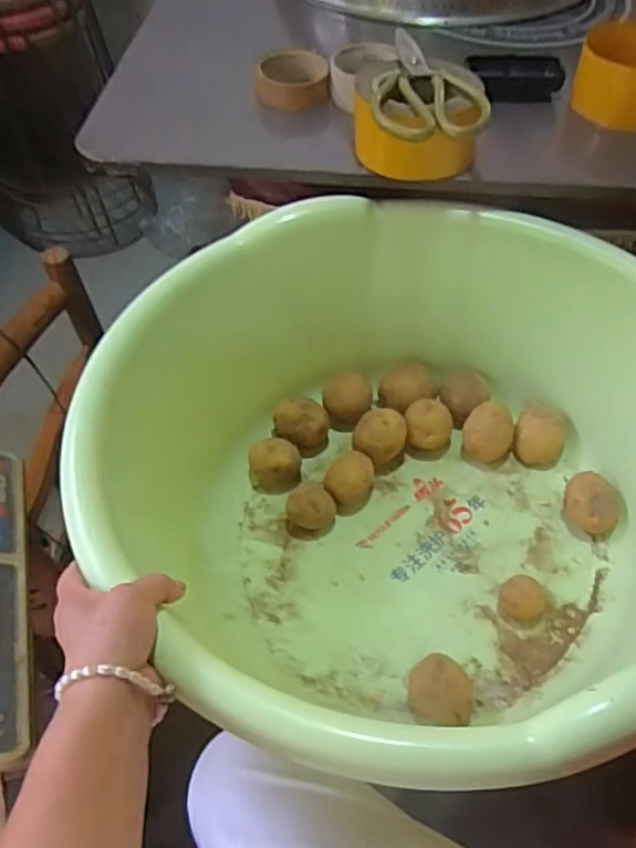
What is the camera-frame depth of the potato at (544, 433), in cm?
75.1
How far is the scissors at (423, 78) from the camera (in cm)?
61.1
